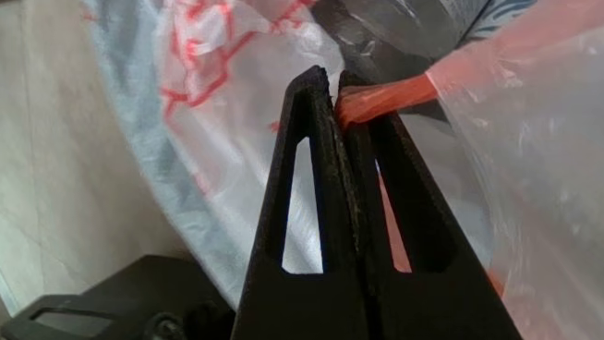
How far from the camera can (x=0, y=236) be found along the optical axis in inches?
40.52

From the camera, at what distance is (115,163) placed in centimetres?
73.4

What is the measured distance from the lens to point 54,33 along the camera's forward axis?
0.687 m

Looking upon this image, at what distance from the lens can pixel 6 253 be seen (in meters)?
1.044

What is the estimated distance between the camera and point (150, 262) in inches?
25.40

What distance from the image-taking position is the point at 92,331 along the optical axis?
0.453 metres

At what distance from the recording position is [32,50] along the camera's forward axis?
73.2cm

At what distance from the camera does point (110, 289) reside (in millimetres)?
565

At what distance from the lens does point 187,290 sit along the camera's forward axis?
529 mm

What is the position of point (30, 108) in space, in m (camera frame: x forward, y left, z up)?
(0.796, 0.371, 0.084)
